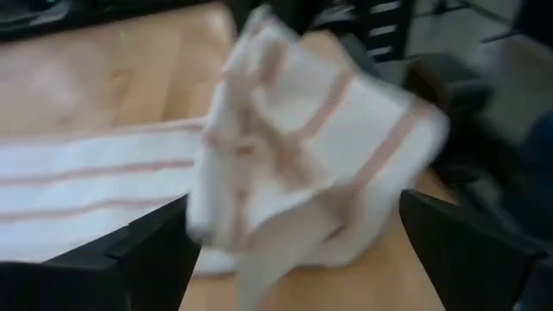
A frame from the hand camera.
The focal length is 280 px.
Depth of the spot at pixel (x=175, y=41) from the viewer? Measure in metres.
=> Roughly 0.40 metres
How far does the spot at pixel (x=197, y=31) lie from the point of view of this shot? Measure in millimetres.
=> Roughly 409 millimetres
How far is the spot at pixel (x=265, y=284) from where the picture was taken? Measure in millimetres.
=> Roughly 131 millimetres
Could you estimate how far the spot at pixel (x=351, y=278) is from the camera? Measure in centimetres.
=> Roughly 13 centimetres
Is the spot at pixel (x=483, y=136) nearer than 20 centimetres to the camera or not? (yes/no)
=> Yes
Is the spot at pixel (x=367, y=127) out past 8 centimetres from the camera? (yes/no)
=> Yes
